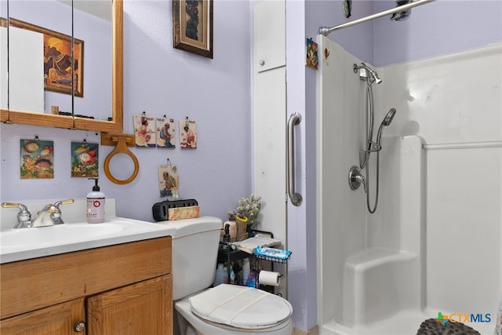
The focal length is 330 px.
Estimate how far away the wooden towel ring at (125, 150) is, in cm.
156.2
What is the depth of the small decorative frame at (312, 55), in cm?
184.0
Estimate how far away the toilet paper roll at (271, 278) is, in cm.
170.6
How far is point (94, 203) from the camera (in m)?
1.389
